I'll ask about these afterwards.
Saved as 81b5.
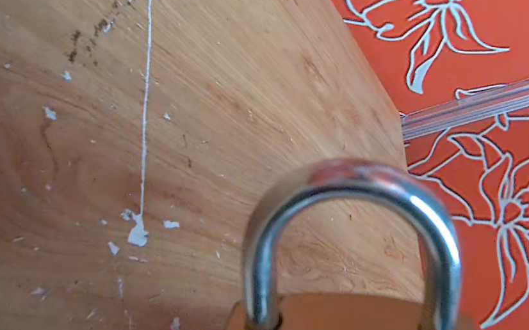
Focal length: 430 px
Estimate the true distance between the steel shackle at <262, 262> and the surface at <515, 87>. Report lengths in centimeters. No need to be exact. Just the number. 80
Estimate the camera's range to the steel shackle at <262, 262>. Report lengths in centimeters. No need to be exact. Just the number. 8
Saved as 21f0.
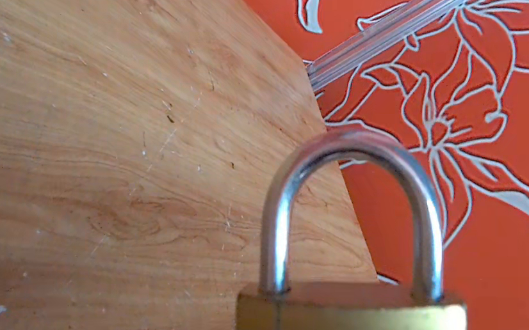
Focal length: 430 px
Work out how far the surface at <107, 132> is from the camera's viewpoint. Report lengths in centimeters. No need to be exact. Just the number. 27
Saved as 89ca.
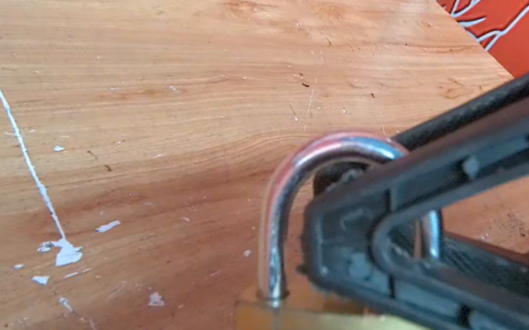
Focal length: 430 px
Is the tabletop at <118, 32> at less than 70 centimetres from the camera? Yep.
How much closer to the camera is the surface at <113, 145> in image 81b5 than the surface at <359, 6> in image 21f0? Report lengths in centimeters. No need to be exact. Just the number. 48
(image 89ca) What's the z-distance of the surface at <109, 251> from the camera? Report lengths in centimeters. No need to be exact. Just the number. 22
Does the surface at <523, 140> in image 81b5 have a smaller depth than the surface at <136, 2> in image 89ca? Nope.
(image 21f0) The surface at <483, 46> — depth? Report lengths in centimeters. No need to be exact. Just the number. 63
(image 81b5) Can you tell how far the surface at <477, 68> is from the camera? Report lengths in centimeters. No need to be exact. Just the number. 69
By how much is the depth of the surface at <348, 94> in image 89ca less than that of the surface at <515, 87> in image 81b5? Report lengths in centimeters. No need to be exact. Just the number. 34
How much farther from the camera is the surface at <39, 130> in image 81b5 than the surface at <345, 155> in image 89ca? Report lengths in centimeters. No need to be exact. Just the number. 9
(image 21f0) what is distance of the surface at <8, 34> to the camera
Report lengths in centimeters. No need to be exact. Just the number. 24
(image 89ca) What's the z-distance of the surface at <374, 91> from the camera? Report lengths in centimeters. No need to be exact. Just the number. 39
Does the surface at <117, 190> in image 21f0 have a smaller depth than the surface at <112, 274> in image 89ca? Nope.
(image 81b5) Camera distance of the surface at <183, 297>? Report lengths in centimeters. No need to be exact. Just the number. 22
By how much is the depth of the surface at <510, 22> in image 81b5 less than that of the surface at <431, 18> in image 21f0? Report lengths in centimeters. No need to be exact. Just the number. 10
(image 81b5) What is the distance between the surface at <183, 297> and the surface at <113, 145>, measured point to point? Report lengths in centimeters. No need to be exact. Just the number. 7
